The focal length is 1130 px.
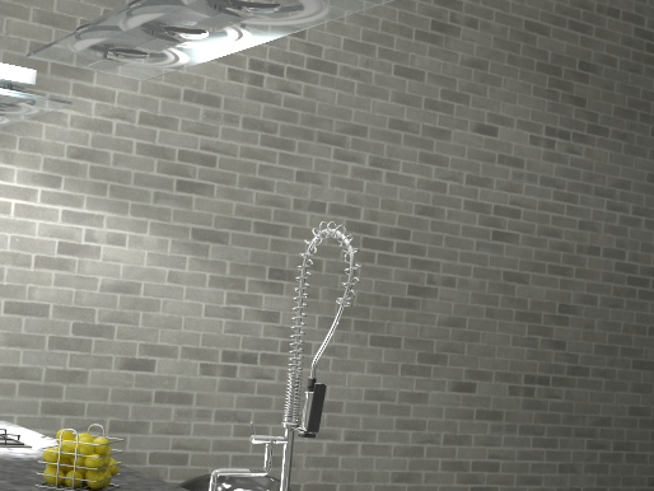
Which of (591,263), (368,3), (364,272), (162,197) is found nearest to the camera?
(368,3)

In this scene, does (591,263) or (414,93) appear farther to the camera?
(591,263)

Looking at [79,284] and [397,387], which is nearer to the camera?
[79,284]

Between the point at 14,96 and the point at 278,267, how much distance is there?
399 cm

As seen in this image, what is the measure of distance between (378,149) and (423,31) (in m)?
0.87

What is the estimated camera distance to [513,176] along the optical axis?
7962mm

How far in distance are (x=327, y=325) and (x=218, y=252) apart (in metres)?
0.90

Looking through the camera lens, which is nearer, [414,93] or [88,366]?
[88,366]

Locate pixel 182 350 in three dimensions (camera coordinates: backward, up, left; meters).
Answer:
(-6.48, -0.61, 0.84)

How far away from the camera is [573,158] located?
829 centimetres

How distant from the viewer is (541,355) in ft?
26.6

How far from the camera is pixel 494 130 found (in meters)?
7.86

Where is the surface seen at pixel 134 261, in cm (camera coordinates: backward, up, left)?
(-631, -9, 109)

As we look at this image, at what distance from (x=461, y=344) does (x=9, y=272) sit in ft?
10.5

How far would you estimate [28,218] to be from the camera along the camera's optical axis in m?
5.96

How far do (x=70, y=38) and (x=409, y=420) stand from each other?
549cm

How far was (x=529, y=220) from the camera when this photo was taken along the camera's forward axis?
805cm

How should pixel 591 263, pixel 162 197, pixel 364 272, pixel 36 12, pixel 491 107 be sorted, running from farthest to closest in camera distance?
pixel 591 263, pixel 491 107, pixel 364 272, pixel 162 197, pixel 36 12

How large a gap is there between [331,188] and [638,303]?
113 inches

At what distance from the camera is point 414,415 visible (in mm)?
7447

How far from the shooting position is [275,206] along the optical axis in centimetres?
686

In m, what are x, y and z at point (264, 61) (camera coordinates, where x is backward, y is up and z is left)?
(-6.82, 1.10, 0.38)

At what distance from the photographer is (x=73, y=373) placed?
240 inches
